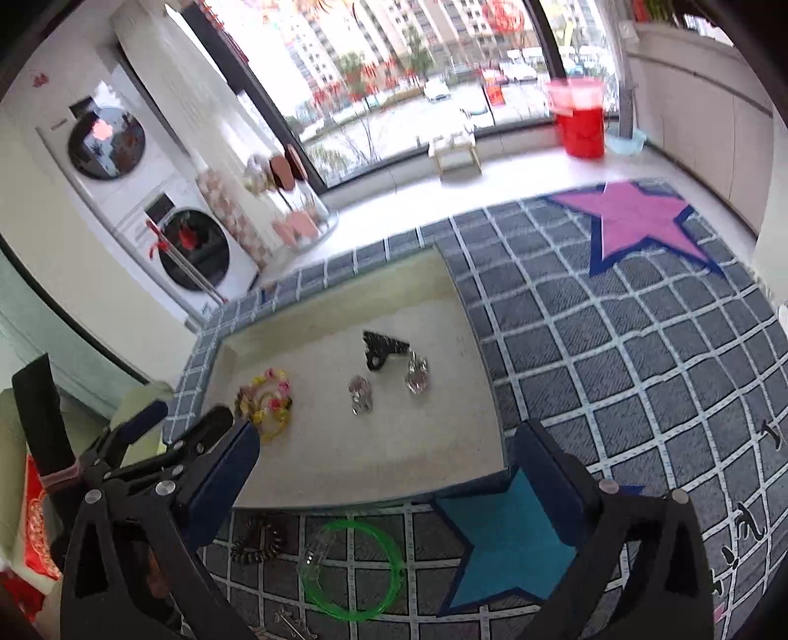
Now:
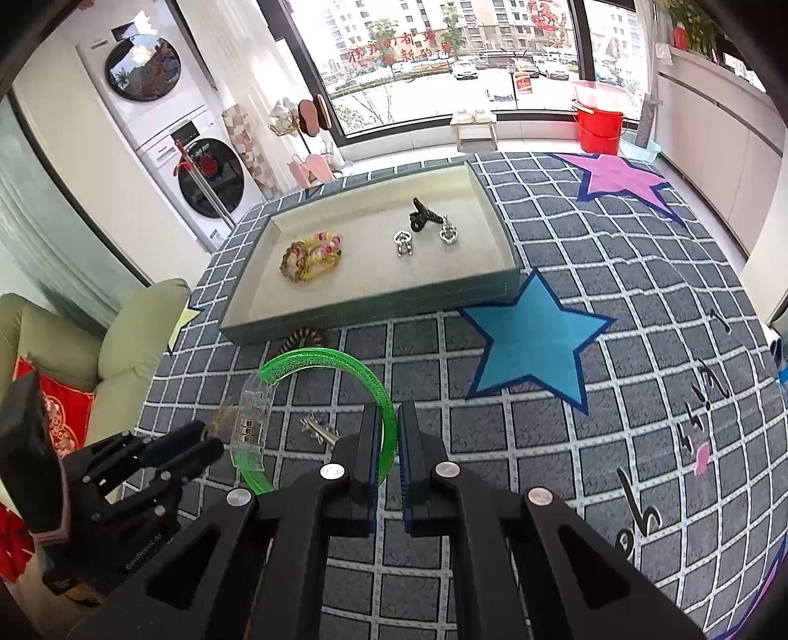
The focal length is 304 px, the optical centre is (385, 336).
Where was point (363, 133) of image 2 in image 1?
[342, 181]
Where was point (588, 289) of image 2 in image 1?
[609, 445]
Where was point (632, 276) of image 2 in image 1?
[670, 405]
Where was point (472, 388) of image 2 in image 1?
[445, 604]
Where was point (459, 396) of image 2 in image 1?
[430, 613]
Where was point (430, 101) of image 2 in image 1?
[408, 130]
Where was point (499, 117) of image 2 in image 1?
[477, 138]
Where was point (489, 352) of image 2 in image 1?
[467, 561]
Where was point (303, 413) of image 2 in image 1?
[274, 603]
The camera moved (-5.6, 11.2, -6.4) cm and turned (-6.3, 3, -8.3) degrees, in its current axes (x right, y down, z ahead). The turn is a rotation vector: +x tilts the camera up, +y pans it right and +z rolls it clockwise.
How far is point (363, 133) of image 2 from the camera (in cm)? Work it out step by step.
Same point in image 1: (342, 181)
Lens distortion: too large to triangulate
Estimated depth ~ 171.8 cm
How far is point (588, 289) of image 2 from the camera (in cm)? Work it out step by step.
Same point in image 1: (609, 445)
Lens distortion: too large to triangulate
Estimated depth ~ 21.9 cm
